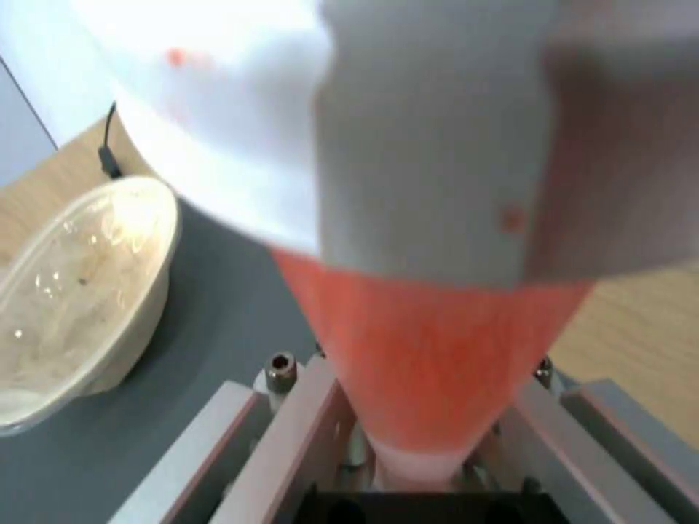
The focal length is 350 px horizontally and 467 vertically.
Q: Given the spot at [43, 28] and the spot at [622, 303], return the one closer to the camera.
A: The spot at [622, 303]
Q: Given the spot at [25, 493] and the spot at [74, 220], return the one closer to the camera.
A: The spot at [25, 493]
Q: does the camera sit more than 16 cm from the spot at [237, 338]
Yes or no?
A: Yes
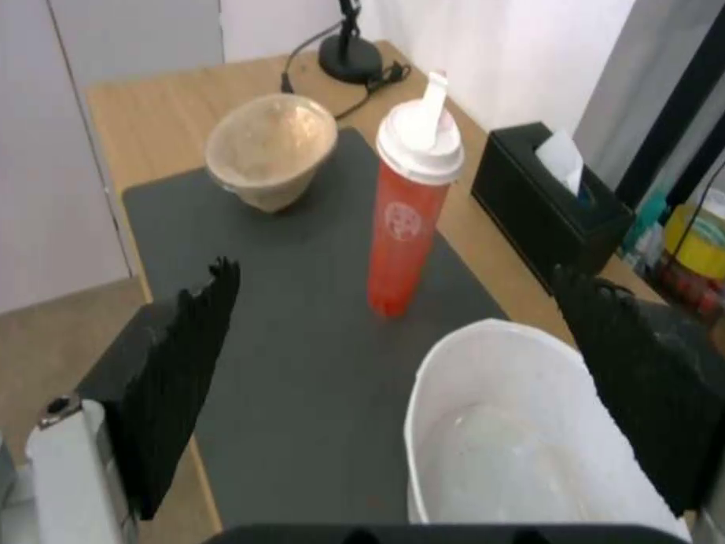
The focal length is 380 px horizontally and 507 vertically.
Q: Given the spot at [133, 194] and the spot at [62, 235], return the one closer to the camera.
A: The spot at [133, 194]
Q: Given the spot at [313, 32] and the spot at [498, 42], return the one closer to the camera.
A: The spot at [498, 42]
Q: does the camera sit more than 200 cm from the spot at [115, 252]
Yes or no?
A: No
